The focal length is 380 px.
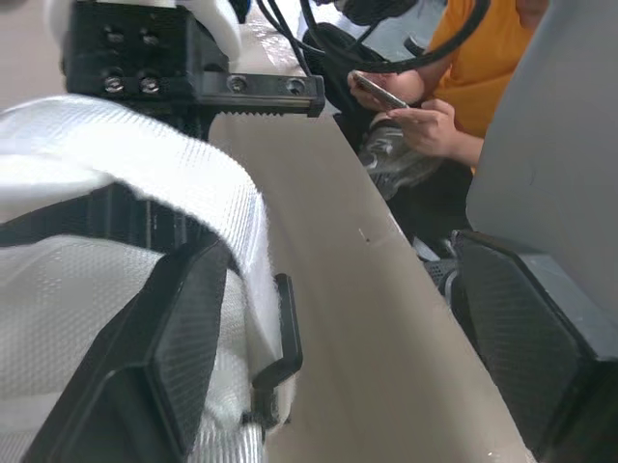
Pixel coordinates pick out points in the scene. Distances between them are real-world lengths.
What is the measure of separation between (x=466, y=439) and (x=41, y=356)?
0.162 m

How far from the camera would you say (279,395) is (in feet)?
0.320

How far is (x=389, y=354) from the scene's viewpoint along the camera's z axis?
177 millimetres

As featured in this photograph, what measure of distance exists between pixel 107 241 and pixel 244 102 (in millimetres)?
69

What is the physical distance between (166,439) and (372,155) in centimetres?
82.1

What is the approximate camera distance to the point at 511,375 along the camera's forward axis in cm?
7.5

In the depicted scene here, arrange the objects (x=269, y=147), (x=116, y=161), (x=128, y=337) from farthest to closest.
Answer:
1. (x=269, y=147)
2. (x=116, y=161)
3. (x=128, y=337)

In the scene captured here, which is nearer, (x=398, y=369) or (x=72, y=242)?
(x=72, y=242)

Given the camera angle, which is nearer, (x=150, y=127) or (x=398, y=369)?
(x=150, y=127)

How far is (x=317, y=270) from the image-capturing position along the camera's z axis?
195 mm

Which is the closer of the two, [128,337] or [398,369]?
[128,337]

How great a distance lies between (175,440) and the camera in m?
0.065

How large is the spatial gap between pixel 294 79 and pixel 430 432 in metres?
0.154

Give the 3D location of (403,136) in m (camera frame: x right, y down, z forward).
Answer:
(0.195, -0.198, 0.820)

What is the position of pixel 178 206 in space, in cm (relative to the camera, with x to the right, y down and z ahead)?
(-3.0, -0.5, 8.6)

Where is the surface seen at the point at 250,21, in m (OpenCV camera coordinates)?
(-0.060, -0.200, 0.367)

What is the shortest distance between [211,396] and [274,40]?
1.146 ft

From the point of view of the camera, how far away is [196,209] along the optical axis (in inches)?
3.43

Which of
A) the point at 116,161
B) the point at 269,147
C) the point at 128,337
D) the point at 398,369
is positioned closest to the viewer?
the point at 128,337

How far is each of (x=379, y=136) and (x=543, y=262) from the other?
2.635ft

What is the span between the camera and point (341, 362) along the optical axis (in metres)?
0.165

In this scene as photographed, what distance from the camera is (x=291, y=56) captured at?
347 millimetres

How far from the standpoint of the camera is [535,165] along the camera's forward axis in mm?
241
